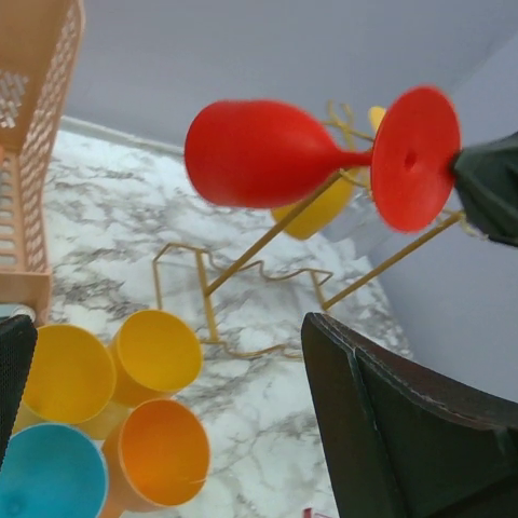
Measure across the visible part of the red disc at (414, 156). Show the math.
Physical size: about 7.3 cm
Edges: (400, 231), (428, 86)
Apparent size = sqrt((428 - 400)^2 + (231 - 86)^2) = 148 px
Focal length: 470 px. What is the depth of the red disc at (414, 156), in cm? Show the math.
Distance = focal length * physical size / apparent size = 470 * 7.3 / 148 = 23.2 cm
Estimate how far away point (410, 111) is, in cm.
23.0
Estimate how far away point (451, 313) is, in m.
0.89
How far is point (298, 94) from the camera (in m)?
0.85
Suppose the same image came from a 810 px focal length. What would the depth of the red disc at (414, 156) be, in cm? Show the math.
Distance = focal length * physical size / apparent size = 810 * 7.3 / 148 = 40.0 cm
